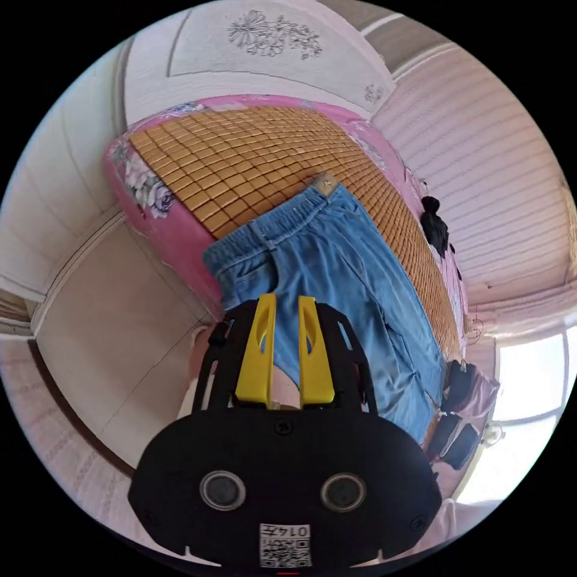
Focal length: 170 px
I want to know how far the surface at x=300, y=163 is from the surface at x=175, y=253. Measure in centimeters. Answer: 35.8 cm.
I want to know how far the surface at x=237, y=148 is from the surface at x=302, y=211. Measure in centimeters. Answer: 21.3 cm.
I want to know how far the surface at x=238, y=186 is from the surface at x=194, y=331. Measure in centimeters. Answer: 56.2 cm.
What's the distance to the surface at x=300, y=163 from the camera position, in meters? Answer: 0.347 m.
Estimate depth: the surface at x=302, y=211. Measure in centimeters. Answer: 28.6 cm.
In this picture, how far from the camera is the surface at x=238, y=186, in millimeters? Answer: 256 mm.
